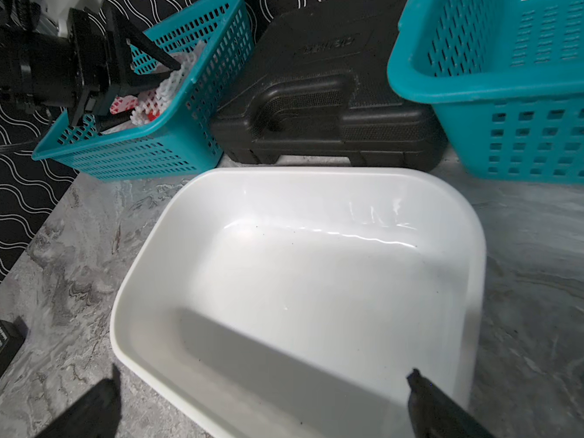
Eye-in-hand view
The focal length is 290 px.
If the gripper were to line up with the teal basket seen at (577,123), would it shift left or right? right
How far should I advance the hand so its fingertips are level with the teal basket seen at (577,123) in millimetres? 83 mm
